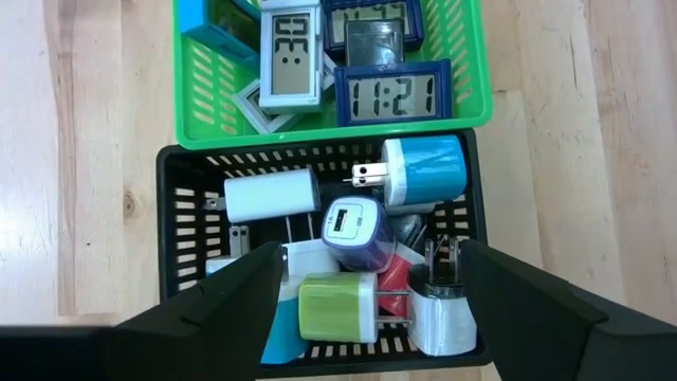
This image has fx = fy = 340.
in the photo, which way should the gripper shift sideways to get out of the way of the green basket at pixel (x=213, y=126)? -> right
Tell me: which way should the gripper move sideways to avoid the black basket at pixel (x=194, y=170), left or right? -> right
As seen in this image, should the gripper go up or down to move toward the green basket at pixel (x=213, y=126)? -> up
